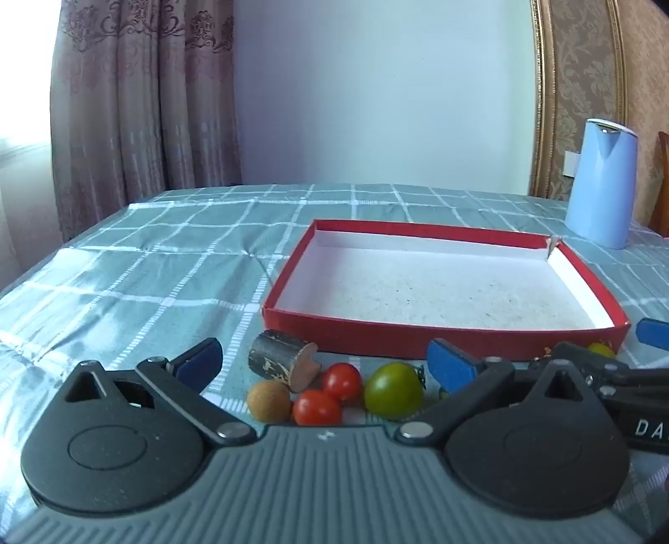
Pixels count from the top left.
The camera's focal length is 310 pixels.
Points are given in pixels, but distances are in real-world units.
1. How far do you reckon point x=258, y=80 is from point x=151, y=454?
It comes to 140.5 centimeters.
2. I want to know how far point x=437, y=127 is from the camera.
About 103.0 centimeters.
3. Camera-wise, point x=258, y=80 or point x=151, y=454, which is closer?
Point x=151, y=454, it seems.
4. Range to point x=223, y=269?
33.4 centimeters, roughly.
5. the depth at point x=70, y=345?
Point x=70, y=345 sits about 20.6 centimeters away.
6. For this image, determine the depth of point x=410, y=172.
That's 114.3 centimeters.
